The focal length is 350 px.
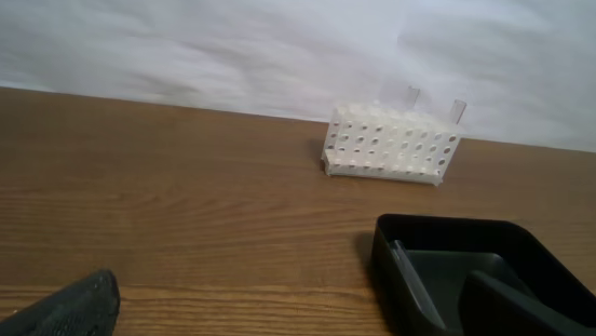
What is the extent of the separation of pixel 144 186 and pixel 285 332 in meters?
0.24

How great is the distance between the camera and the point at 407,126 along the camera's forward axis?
48.1 cm

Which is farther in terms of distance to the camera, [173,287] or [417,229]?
[417,229]

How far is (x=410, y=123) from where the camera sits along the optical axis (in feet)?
1.60

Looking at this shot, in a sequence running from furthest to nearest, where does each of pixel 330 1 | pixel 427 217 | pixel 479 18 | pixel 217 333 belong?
pixel 479 18
pixel 330 1
pixel 427 217
pixel 217 333

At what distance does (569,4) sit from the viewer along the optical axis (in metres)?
0.61

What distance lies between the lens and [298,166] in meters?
0.51

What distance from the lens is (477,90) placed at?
0.68 m

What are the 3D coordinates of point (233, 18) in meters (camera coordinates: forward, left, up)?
(0.549, 0.102, 0.238)

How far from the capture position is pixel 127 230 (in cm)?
33.9

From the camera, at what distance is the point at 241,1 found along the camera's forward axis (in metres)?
0.54

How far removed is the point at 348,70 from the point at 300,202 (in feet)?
0.97

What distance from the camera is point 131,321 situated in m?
0.26

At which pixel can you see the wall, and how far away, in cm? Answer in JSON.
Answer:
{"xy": [164, 32], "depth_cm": 54.7}

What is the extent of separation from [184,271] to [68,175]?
20.0 cm

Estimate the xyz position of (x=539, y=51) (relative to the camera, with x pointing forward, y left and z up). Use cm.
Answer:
(65.1, -44.6, 21.6)

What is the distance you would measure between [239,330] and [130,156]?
284mm

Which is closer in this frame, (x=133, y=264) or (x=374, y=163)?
(x=133, y=264)
